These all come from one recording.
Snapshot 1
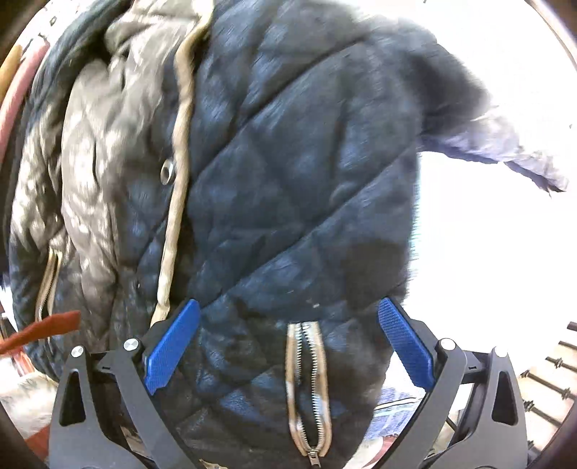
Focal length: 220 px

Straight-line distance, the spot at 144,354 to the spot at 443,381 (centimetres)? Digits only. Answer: 10
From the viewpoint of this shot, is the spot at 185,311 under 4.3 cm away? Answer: No.
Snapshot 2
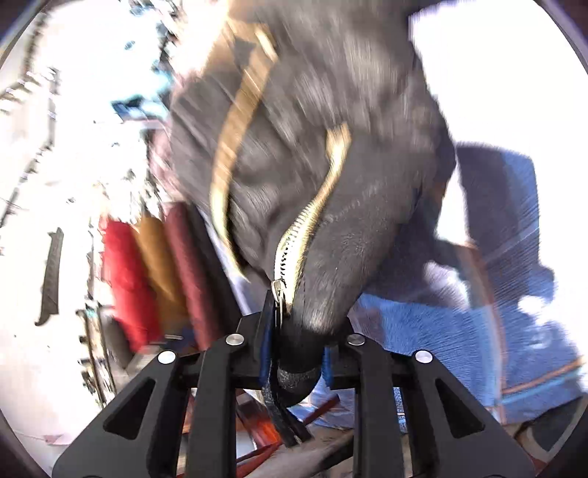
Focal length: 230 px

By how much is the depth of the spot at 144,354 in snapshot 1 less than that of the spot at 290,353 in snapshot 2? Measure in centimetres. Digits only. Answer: 3
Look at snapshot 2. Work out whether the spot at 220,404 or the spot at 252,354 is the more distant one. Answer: spot at 252,354
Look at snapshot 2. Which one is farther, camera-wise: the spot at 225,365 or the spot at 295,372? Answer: spot at 295,372
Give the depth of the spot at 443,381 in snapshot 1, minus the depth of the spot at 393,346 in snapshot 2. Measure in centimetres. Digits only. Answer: -12
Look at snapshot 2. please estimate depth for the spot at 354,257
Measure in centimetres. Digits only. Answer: 8
